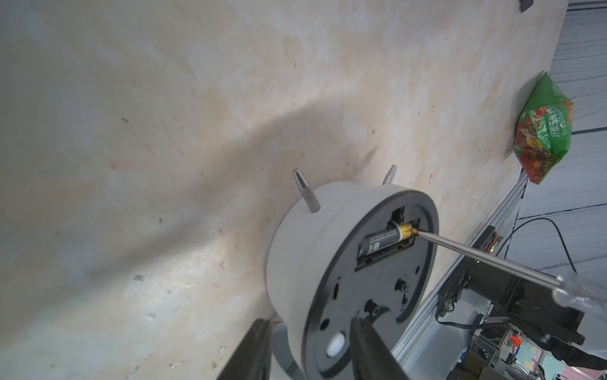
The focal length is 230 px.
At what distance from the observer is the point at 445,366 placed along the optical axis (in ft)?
1.696

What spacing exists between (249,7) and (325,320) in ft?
0.413

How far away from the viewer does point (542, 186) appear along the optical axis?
0.533 meters

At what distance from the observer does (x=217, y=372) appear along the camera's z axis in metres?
0.136

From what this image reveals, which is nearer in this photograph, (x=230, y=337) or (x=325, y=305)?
(x=325, y=305)

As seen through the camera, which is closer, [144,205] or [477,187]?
[144,205]

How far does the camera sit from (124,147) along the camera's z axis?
81 millimetres

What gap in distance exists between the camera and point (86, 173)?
7.7 cm

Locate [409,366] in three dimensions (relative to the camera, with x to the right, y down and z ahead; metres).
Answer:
(0.173, 0.268, 0.360)

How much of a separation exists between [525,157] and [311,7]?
0.450 metres

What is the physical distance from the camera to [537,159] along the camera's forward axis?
35.6cm

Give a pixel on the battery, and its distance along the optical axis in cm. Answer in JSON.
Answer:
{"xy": [386, 238], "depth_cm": 10.9}

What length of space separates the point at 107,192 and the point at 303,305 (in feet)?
0.279

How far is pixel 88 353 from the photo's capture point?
9.2 cm

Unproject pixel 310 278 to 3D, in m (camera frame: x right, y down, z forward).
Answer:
(0.003, 0.036, 0.096)

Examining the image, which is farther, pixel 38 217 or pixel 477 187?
pixel 477 187

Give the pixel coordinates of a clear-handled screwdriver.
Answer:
(502, 262)

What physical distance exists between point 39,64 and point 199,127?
0.044 metres

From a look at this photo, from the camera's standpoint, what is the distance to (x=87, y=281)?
0.279 ft

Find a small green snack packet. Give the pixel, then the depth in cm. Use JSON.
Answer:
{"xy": [543, 127], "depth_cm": 31.9}
